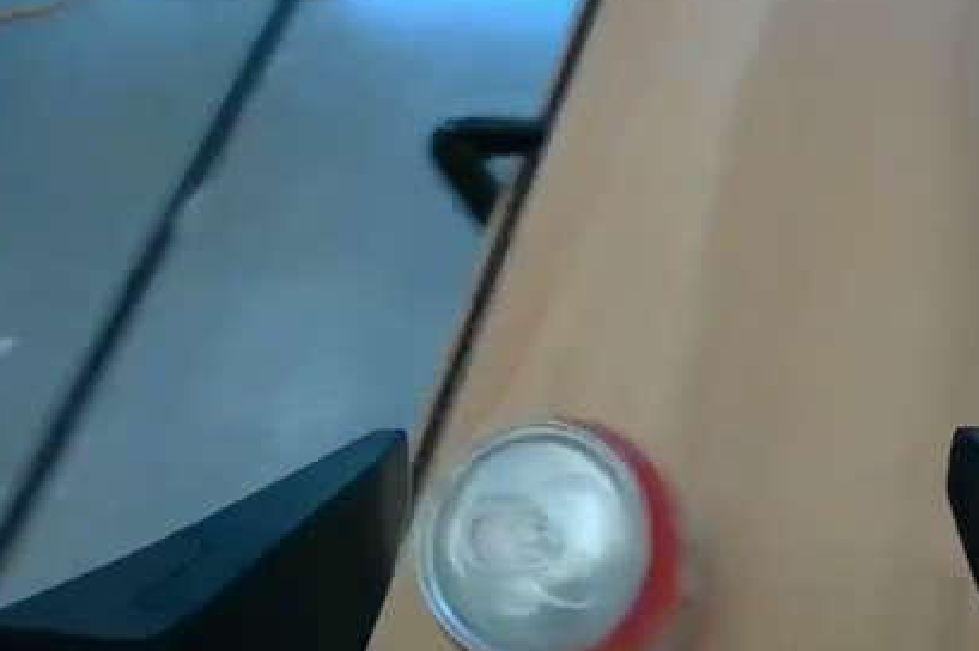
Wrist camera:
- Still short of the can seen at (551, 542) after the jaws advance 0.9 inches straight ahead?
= Yes
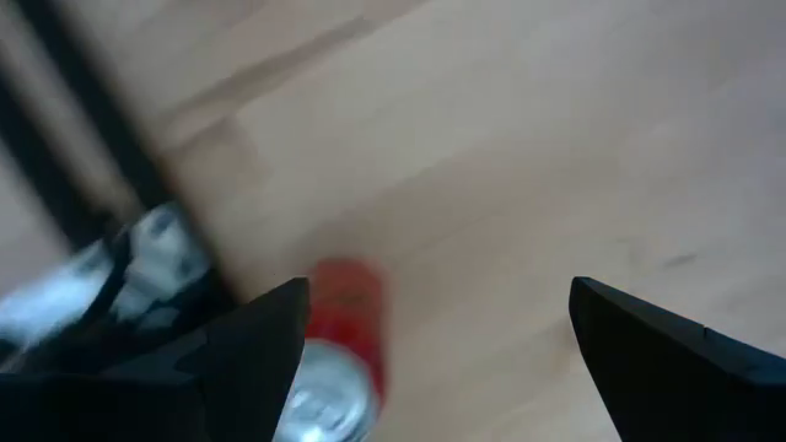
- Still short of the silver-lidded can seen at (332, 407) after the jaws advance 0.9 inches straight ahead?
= Yes
